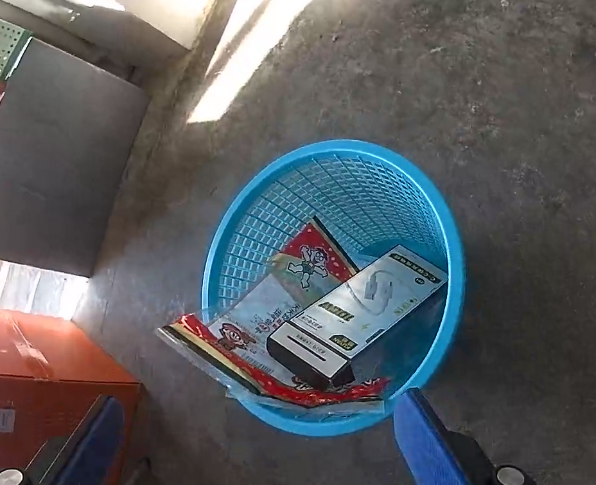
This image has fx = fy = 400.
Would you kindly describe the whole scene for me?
A blue plastic basket with mesh sides stands on a dark grey floor, holding a red and clear printed wrapper and a white and black box with a cable pictured on it. An orange carton and a large grey object are on the left, and a bright patch of light falls across the floor near the top. Two blue gripper fingers reach in from the bottom edge.
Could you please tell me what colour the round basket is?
The round basket is blue.
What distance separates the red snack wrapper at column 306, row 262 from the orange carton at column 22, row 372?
approximately 21.9 in
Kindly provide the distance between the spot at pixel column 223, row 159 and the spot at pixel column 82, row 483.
approximately 28.9 in
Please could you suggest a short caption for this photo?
Packaging in a plastic basket
